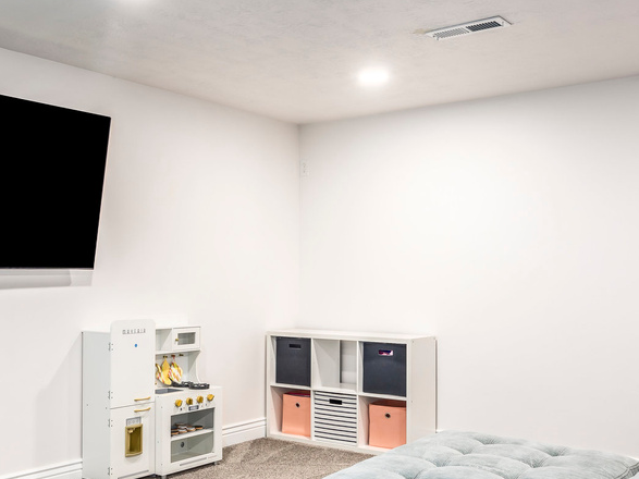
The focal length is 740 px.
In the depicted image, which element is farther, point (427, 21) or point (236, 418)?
point (236, 418)

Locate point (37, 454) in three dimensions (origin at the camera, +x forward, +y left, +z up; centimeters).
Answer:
(410, 163, -125)

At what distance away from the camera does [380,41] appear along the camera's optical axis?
4145 millimetres

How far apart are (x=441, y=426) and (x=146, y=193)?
108 inches

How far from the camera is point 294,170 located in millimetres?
6320

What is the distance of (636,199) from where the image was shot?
198 inches

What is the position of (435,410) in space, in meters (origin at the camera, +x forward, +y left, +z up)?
(5.59, -0.85, -1.27)

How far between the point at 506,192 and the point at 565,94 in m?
0.74

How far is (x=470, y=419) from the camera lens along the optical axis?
5.45m

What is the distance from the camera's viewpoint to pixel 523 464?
315cm

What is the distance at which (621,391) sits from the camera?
4967 millimetres

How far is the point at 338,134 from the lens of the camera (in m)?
6.15

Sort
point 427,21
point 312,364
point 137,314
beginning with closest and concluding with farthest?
point 427,21 < point 137,314 < point 312,364

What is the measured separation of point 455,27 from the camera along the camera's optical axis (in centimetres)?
396

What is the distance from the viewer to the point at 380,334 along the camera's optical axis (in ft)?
18.5

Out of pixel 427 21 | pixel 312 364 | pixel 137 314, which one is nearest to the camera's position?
pixel 427 21

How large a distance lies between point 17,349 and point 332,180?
301 centimetres

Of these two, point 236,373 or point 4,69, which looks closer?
point 4,69

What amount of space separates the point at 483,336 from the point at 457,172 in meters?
1.20

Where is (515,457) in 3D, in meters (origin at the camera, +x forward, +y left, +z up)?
(3.24, -0.82, -0.93)

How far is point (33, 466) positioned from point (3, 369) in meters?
0.60

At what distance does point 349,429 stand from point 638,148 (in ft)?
8.81

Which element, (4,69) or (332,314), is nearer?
(4,69)
